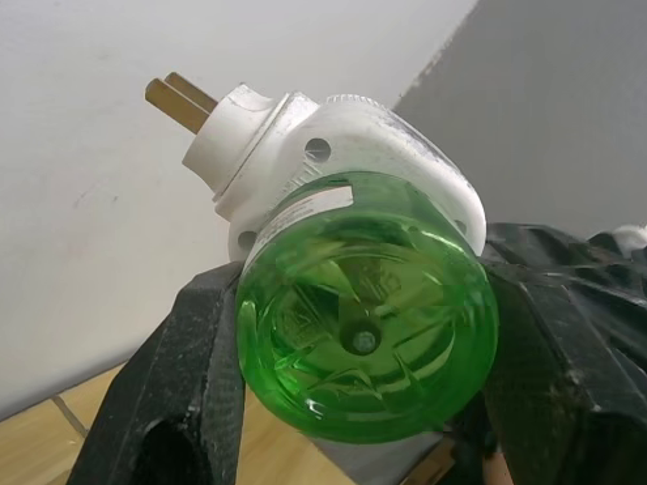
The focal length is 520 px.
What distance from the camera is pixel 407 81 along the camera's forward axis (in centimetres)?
66.7

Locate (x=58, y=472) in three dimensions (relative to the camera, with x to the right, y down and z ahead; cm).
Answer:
(-17.3, 15.0, 33.0)

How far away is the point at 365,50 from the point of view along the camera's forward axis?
1.592ft

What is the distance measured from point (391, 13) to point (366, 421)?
459 mm

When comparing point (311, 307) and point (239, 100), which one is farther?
point (239, 100)

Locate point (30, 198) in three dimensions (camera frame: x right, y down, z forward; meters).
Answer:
(-0.133, -0.020, 0.230)

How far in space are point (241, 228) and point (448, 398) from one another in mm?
52

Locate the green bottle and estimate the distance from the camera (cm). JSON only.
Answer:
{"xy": [366, 323], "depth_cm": 8.5}

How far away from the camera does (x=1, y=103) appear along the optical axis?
0.185 metres

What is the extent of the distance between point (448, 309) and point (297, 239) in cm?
2.6

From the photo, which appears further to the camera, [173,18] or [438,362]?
[173,18]

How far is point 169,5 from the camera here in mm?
226

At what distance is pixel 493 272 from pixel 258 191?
4.9 cm

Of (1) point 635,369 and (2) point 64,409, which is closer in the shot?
(1) point 635,369

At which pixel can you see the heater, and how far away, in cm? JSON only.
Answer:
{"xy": [331, 165], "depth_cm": 10.2}

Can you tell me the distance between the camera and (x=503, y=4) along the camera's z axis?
637 millimetres

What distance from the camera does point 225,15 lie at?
0.871 feet

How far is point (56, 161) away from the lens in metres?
0.230

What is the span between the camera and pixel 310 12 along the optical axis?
0.345m
